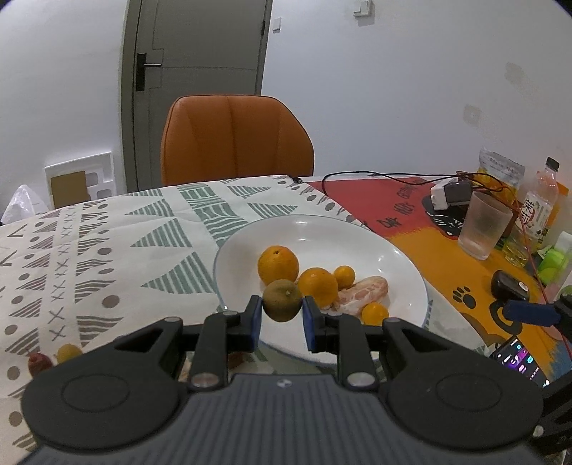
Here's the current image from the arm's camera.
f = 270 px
- Report the depth value at the oranges located at (278, 264).
- 0.252 m.
- What is the distance between the camera and the surface at (413, 130)?
- 0.787 m.
- The surface at (135, 137) farther than the surface at (494, 141) by?
- 0.789 m.
- What's the camera depth reading for the surface at (193, 71)?
- 1.299 m.
